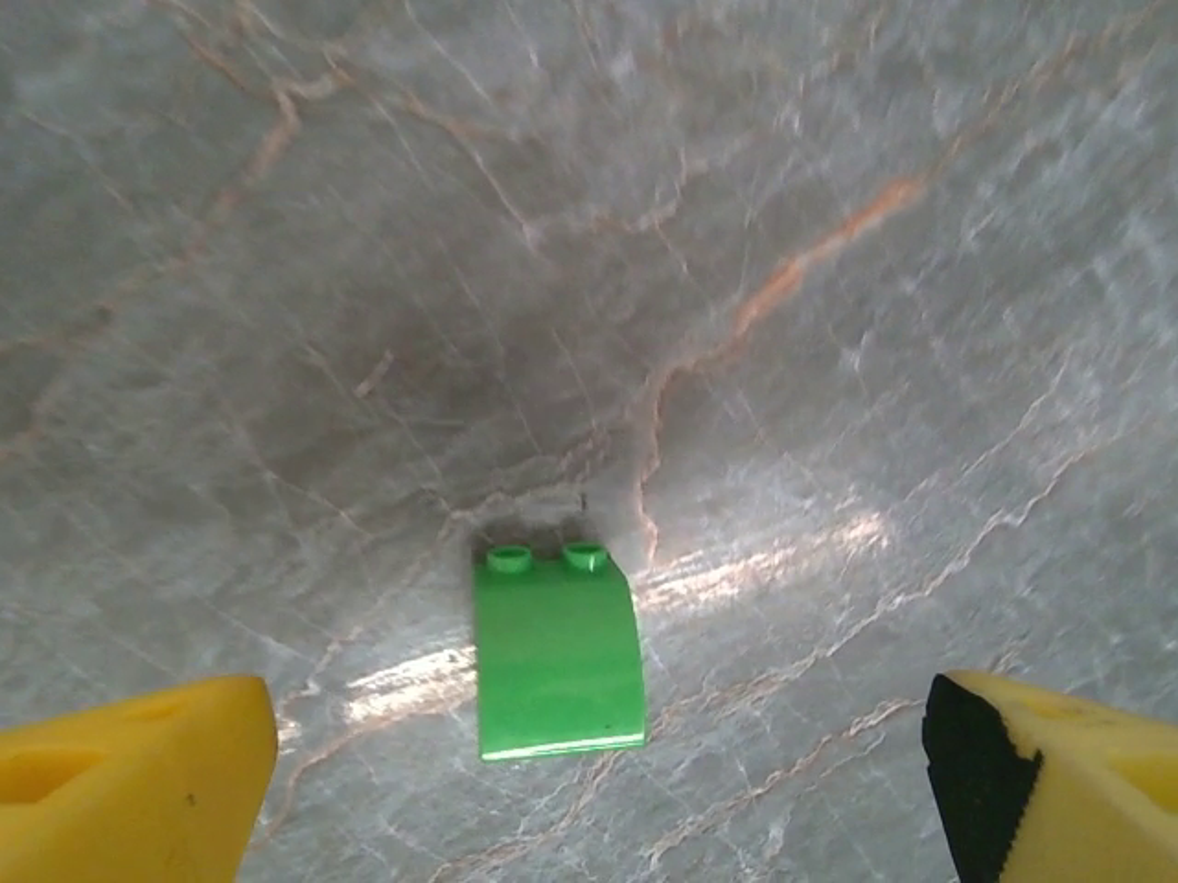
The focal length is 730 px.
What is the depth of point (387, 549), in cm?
15.6
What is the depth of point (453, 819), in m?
0.17
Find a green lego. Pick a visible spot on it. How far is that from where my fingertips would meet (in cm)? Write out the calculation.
Where the fingertips would meet: pixel (589, 711), depth ≈ 9.4 cm
Green lego: pixel (562, 690), depth ≈ 13.6 cm
Ahead = object depth − fingertip depth = 13.6 − 9.4 = 4.2 cm
Right of the fingertips ≈ -0.5 cm
Down from the fingertips ≈ 1.2 cm
Distance = √(ahead² + right² + down²) = √(4.2² + (-0.5)² + 1.2²) = 4.4 cm
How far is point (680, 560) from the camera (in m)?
0.17
